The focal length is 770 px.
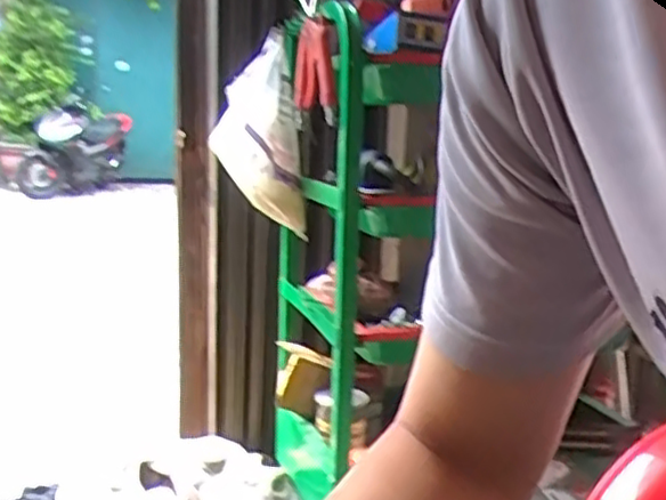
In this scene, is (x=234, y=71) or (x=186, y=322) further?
(x=186, y=322)

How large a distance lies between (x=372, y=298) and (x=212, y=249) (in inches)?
12.21

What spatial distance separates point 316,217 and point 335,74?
16.49 inches

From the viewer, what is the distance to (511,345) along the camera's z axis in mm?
348

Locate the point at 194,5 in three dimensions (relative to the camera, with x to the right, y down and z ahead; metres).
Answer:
(-0.228, -0.402, 1.260)

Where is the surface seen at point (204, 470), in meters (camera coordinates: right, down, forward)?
(-0.213, 0.367, 1.276)

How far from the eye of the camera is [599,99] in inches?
10.11

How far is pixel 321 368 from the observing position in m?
1.354

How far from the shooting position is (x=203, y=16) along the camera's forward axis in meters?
1.261

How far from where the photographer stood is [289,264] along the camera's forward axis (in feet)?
4.448

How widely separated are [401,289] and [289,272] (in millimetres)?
204

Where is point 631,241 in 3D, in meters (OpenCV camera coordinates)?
(0.099, -0.003, 0.260)

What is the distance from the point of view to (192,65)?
1.277 m

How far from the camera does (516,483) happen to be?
0.390m

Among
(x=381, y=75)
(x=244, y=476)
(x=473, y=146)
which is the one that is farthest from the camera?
(x=244, y=476)

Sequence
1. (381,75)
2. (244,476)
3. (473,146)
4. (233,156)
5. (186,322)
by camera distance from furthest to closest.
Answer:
(186,322) > (244,476) > (233,156) > (381,75) > (473,146)

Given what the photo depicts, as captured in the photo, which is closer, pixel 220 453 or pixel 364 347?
pixel 364 347

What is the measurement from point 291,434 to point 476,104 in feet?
3.841

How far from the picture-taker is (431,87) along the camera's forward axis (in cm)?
112.0

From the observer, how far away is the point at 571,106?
0.267 meters

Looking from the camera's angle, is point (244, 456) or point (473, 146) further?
point (244, 456)

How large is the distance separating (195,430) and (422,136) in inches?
27.46

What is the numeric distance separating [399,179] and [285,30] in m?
0.291
